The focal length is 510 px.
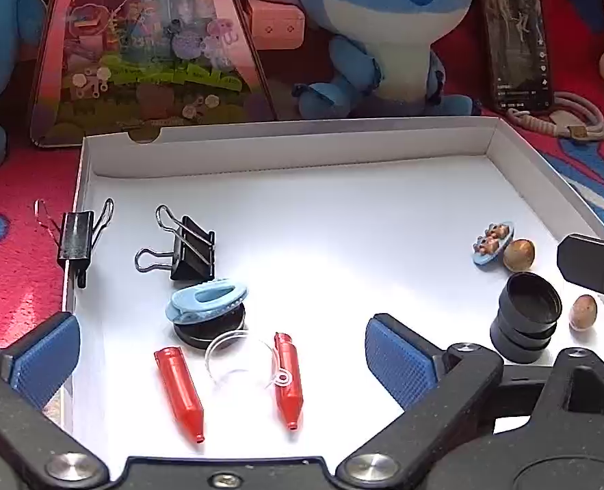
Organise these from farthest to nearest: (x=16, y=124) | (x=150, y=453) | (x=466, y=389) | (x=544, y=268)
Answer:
(x=16, y=124), (x=544, y=268), (x=150, y=453), (x=466, y=389)

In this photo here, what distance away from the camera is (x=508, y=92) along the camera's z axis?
0.454m

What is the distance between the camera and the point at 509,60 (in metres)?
0.446

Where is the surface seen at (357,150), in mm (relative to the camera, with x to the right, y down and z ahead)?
(38, -63, 342)

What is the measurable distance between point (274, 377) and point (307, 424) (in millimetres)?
24

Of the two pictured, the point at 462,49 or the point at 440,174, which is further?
the point at 462,49

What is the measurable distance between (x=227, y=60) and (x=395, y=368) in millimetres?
264

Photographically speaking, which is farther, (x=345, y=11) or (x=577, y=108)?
(x=577, y=108)

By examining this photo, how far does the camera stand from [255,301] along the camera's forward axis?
0.248 m

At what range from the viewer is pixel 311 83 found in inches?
14.91

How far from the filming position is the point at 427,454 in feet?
0.224

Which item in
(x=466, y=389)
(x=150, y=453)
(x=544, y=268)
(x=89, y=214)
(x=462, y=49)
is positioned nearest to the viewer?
(x=466, y=389)

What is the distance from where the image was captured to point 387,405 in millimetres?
217

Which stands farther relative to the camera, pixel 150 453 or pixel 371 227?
pixel 371 227

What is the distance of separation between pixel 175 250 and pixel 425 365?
0.551ft

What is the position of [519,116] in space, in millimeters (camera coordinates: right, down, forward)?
(210, -116, 444)

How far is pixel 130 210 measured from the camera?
28.2cm

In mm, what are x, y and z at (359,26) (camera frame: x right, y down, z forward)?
(44, -153, 338)

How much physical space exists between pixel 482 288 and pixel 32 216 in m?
0.264

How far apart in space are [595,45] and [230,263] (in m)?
0.501

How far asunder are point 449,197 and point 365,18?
0.446ft

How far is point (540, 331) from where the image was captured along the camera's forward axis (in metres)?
0.231

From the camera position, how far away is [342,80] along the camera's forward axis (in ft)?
1.210
